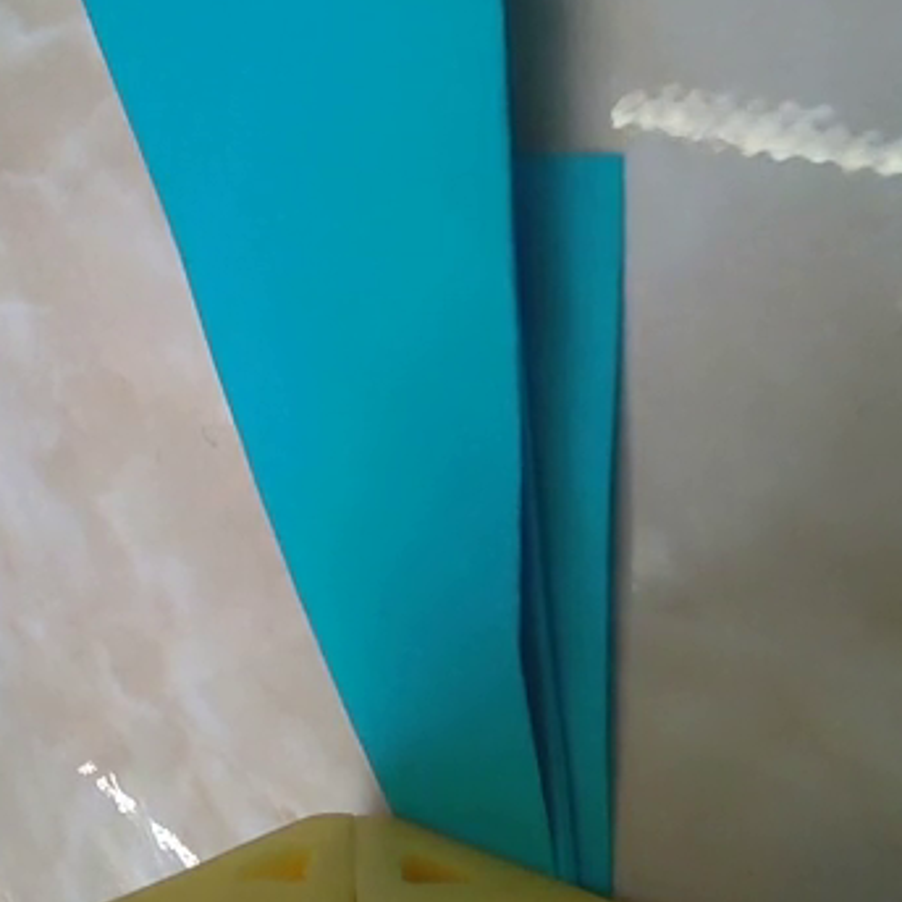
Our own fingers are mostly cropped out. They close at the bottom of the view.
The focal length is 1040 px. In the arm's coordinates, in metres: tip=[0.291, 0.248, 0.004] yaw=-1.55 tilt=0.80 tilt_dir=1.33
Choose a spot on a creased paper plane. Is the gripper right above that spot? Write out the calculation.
Creased paper plane: pixel (360, 336)
Where the gripper would land: (367, 867)
Offset right in the image ~ 0.004 m
Offset up in the image ~ 0.049 m
Image right, in the arm's axes = (cos(yaw), sin(yaw)) = (cos(-1.55), sin(-1.55)) = (0.021, -1.000)
Image up, in the arm's axes = (-sin(yaw), cos(yaw)) = (1.000, 0.021)
Move = offset right * image right + offset up * image up = 0.004 * (0.021, -1.000) + 0.049 * (1.000, 0.021) = (0.049, -0.003) m
Goal = tip + move = (0.291, 0.248) + (0.049, -0.003) = (0.340, 0.245) m
Distance to move = sqrt(0.049**2 + (-0.003)**2) = 0.049 m
Lined up (within 0.02 m)? 0.049 >= 0.02, so no
